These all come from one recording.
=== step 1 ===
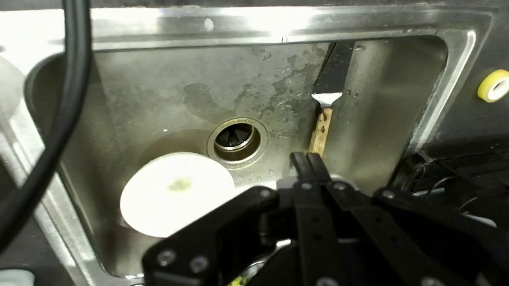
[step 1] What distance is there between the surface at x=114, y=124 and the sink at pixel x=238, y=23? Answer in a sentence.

The distance separating the surface at x=114, y=124 and the sink at pixel x=238, y=23 is roughly 10.4 inches.

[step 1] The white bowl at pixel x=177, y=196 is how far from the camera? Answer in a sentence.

The z-distance from the camera to the white bowl at pixel x=177, y=196 is 20.0 inches.

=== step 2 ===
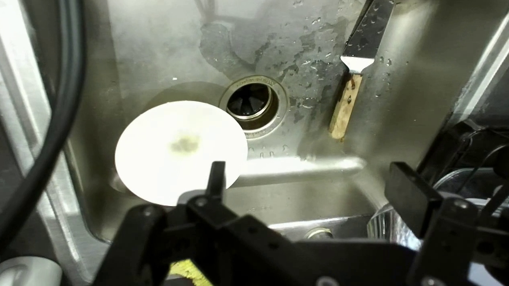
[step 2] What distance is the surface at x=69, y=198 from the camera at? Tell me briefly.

The surface at x=69, y=198 sits 12.5 inches from the camera.

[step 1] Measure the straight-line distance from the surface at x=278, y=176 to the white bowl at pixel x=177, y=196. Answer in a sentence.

From the surface at x=278, y=176 to the white bowl at pixel x=177, y=196 it is 8.3 inches.

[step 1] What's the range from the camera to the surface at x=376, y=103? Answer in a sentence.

The distance from the camera to the surface at x=376, y=103 is 20.1 inches.

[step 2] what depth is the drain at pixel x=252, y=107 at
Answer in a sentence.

The drain at pixel x=252, y=107 has a depth from the camera of 19.9 inches.

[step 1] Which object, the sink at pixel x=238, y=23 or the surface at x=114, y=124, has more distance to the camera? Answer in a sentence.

In terms of distance to the camera, between the sink at pixel x=238, y=23 and the surface at x=114, y=124 the larger belongs to the surface at x=114, y=124.

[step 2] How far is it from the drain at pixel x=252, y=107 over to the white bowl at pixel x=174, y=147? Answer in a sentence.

distance from the drain at pixel x=252, y=107 to the white bowl at pixel x=174, y=147 is roughly 6.0 inches

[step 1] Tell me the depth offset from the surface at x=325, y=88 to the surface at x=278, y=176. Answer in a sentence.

The difference in camera distance, the surface at x=278, y=176 minus the surface at x=325, y=88, is 4.3 inches.

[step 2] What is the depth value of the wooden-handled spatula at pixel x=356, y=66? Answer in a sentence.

The wooden-handled spatula at pixel x=356, y=66 lies at roughly 18.4 inches from the camera.

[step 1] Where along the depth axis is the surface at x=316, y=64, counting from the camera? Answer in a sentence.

The estimated depth of the surface at x=316, y=64 from the camera is 18.7 inches.

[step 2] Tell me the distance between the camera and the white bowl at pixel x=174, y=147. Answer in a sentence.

Along the camera's viewing axis, the white bowl at pixel x=174, y=147 is 17.0 inches out.

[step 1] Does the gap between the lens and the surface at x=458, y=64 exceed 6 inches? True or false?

True.

